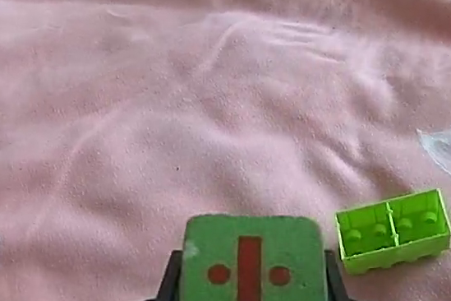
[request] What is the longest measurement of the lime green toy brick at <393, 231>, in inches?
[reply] 1.8 inches
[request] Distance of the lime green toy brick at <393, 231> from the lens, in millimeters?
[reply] 188 millimeters
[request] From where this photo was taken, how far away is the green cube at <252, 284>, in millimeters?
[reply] 98 millimeters
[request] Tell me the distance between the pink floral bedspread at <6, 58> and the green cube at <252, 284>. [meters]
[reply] 0.255 meters
